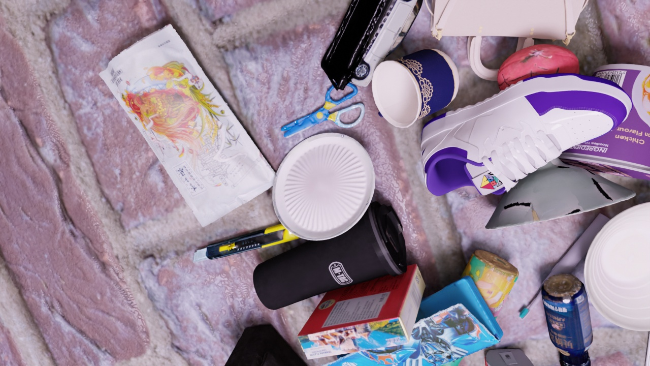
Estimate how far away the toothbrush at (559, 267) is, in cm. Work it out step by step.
Opposite edges: (607, 217), (521, 318)
Physical span across the view ≈ 19.0 cm
Span in pixels = sqrt((607 - 521)^2 + (318 - 217)^2) = 133 px
Focal length ≈ 470 px
Depth = focal length * physical span / span in pixels = 470 * 19.0 / 133 = 67.1 cm
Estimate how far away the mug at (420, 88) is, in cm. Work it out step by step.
Opposite edges: (373, 99), (458, 73)
Physical span across the view ≈ 11.6 cm
Span in pixels = sqrt((458 - 373)^2 + (99 - 73)^2) = 89 px
Depth = focal length * physical span / span in pixels = 470 * 11.6 / 89 = 61.3 cm
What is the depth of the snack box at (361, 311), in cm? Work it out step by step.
Opposite edges: (297, 335), (422, 295)
Physical span across the view ≈ 17.9 cm
Span in pixels = sqrt((422 - 297)^2 + (335 - 295)^2) = 131 px
Depth = focal length * physical span / span in pixels = 470 * 17.9 / 131 = 64.2 cm
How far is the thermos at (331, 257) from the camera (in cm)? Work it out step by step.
Opposite edges: (253, 276), (402, 233)
Physical span across the view ≈ 22.3 cm
Span in pixels = sqrt((402 - 253)^2 + (276 - 233)^2) = 155 px
Depth = focal length * physical span / span in pixels = 470 * 22.3 / 155 = 67.6 cm
